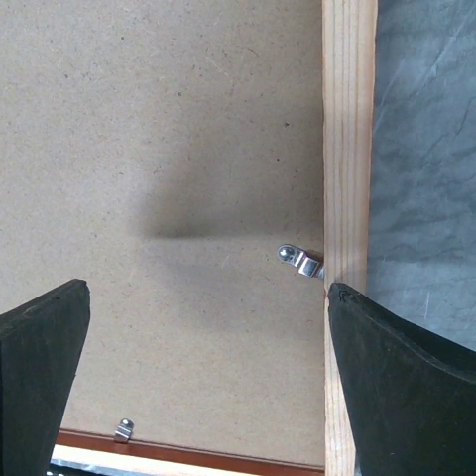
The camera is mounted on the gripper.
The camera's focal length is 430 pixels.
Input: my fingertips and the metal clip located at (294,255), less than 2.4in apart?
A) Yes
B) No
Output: A) Yes
